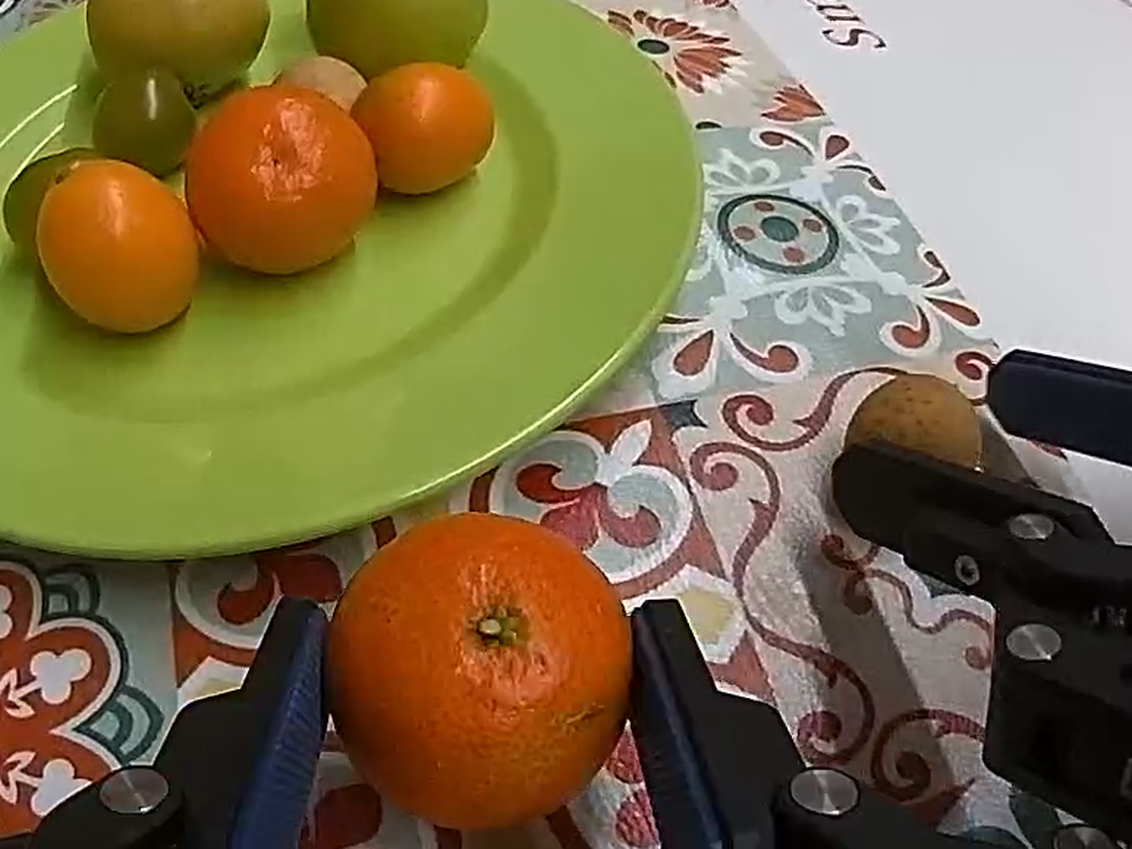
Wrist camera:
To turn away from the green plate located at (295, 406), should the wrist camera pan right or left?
Right
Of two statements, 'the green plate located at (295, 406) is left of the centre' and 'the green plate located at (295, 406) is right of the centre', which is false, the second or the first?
The second
